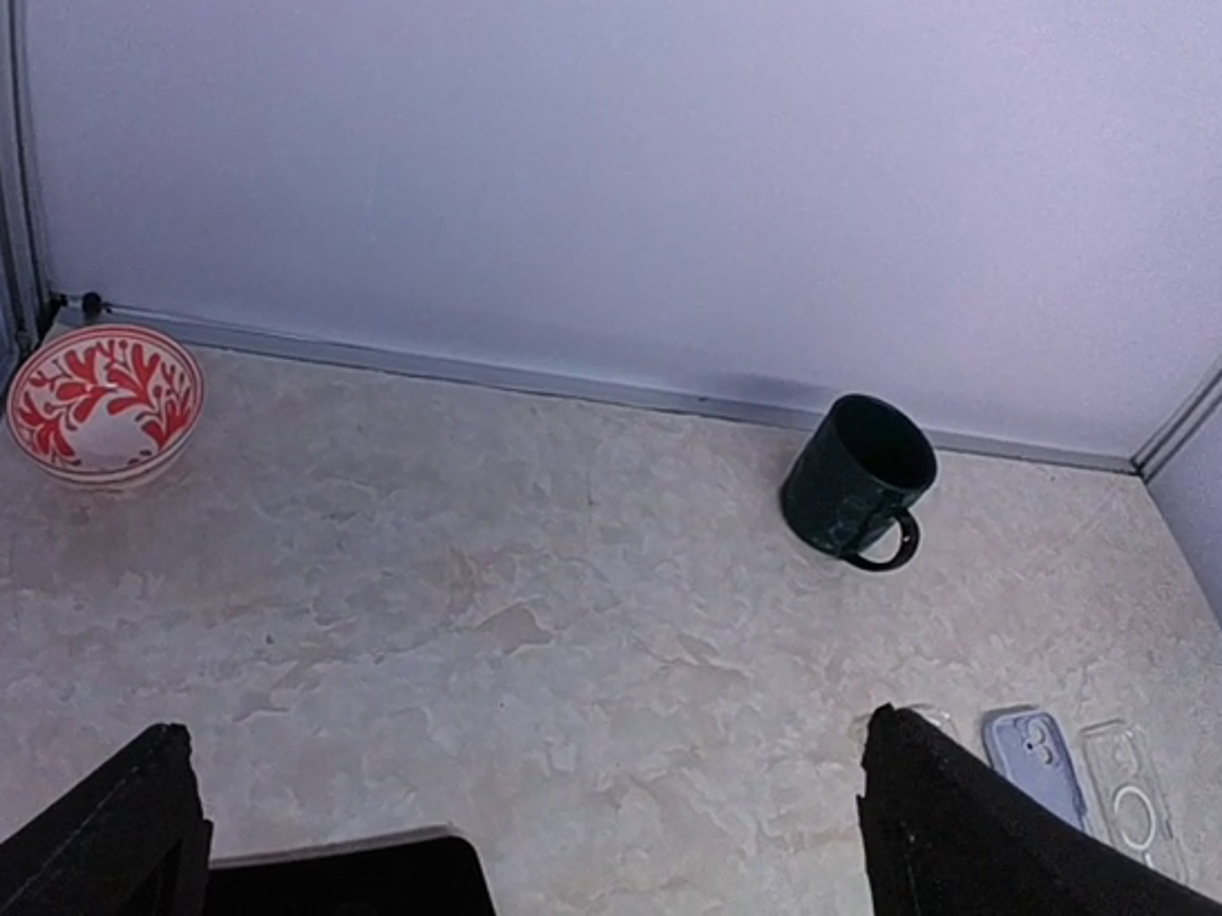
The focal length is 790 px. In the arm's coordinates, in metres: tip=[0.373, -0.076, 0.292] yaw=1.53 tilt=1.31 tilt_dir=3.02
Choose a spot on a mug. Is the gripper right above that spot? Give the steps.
Mug: pixel (858, 479)
Spot straight below the gripper: below the picture
Error right in the picture ≈ 0.281 m
Error up in the picture ≈ 0.273 m
Picture right, in the arm's axes = (cos(yaw), sin(yaw)) = (cos(1.53), sin(1.53)) = (0.041, 0.999)
Picture up, in the arm's axes = (-sin(yaw), cos(yaw)) = (-0.999, 0.041)
Move = error right × picture right + error up × picture up = 0.281 × (0.041, 0.999) + 0.273 × (-0.999, 0.041) = (-0.261, 0.292) m
New position = tip + move = (0.373, -0.076) + (-0.261, 0.292) = (0.112, 0.216) m
Length of the move = √((-0.261)² + 0.292²) = 0.392 m
Lined up (within 0.02 m)? 0.392 ≥ 0.02, so no
